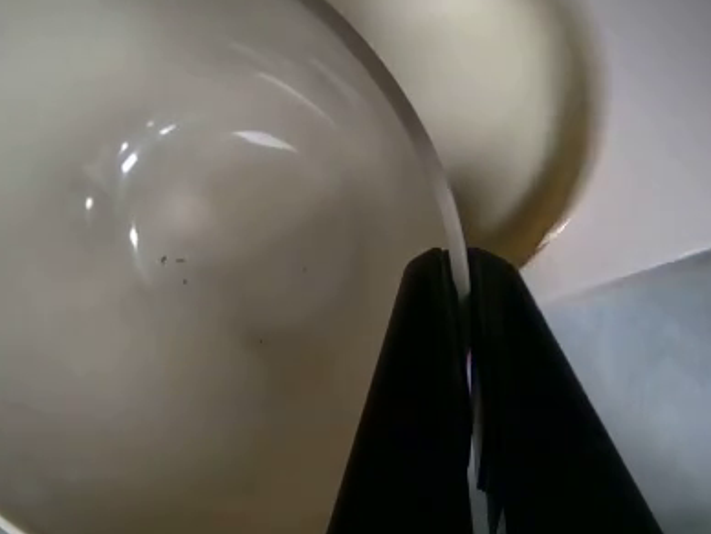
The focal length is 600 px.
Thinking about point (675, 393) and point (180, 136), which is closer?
point (180, 136)

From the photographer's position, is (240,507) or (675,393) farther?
(675,393)

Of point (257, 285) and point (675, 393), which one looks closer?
point (257, 285)

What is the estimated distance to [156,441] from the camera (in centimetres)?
19.3

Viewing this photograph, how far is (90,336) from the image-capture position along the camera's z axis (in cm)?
20.1

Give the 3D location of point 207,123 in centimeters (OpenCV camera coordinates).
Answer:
(-4.4, -4.3, 18.8)

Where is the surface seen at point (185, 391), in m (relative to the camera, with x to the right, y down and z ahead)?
(-0.054, 0.041, 0.200)

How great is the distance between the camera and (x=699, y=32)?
210 mm

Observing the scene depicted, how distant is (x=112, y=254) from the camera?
20.4 centimetres

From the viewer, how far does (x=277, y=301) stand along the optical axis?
196 millimetres

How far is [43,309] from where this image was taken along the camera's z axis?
0.199 metres

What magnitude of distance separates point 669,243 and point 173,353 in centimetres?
17.8

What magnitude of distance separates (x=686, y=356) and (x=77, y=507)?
52.4cm

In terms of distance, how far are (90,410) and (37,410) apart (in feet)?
0.047

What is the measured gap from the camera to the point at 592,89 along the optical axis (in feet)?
0.743

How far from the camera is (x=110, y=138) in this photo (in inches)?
7.69

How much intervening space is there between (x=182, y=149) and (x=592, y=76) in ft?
0.504

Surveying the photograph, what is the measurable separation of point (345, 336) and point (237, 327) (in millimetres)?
40

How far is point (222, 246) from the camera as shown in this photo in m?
0.198

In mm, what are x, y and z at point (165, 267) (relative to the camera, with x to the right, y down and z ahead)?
(-61, 0, 204)

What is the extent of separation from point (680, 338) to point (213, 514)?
0.497 m
